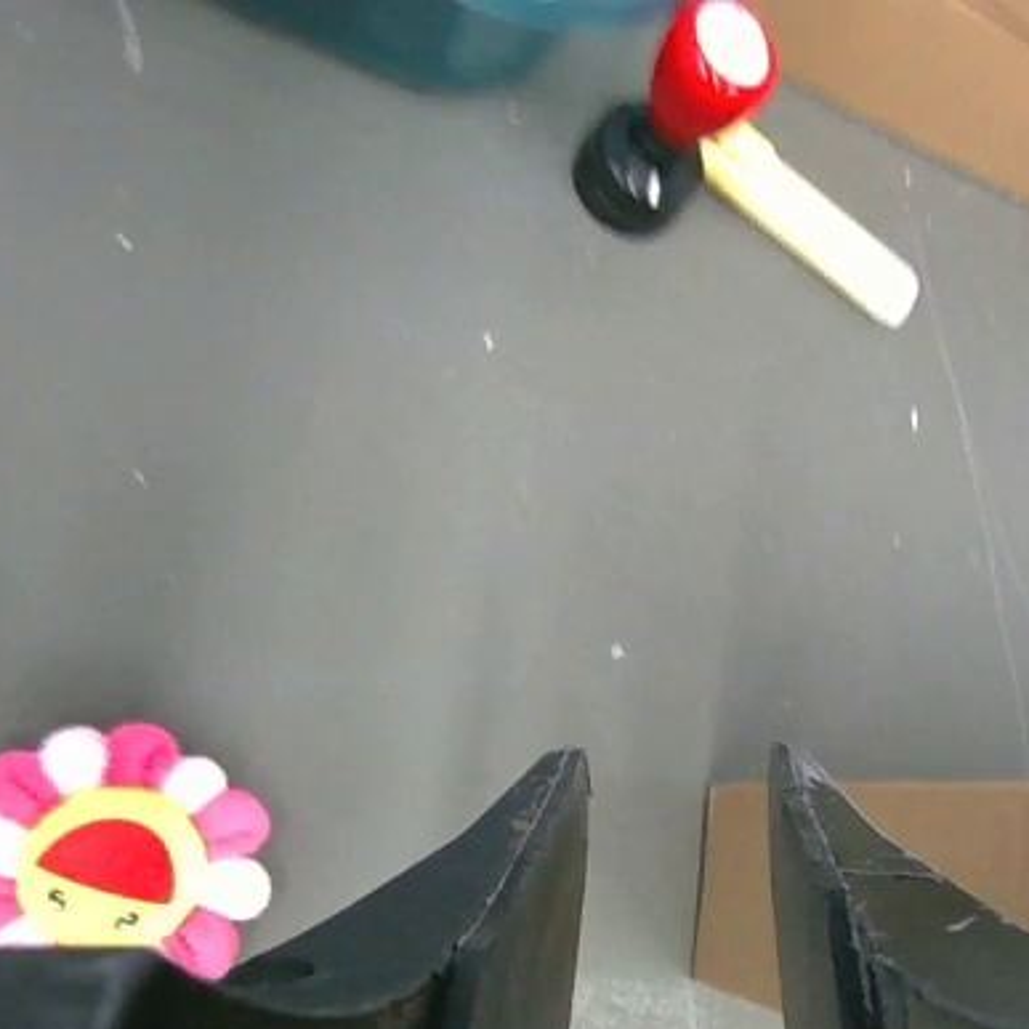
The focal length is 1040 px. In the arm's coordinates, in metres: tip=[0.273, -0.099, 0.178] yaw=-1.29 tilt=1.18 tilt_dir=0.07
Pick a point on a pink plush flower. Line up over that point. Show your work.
Pink plush flower: at (102, 838)
Spot straight below the gripper: (416, 841)
Gap right in the image ≈ -0.078 m
Gap up in the image ≈ -0.004 m
Image right, in the arm's axes = (cos(yaw), sin(yaw)) = (cos(-1.29), sin(-1.29)) = (0.277, -0.961)
Image up, in the arm's axes = (-sin(yaw), cos(yaw)) = (0.961, 0.277)
Move = gap right × image right + gap up × image up = -0.078 × (0.277, -0.961) + (-0.004) × (0.961, 0.277) = (-0.025, 0.074) m
Goal = tip + move = (0.273, -0.099) + (-0.025, 0.074) = (0.248, -0.025) m
Length of the move = √((-0.025)² + 0.074²) = 0.078 m
Lined up already (within 0.02 m)? 0.078 ≥ 0.02, so no
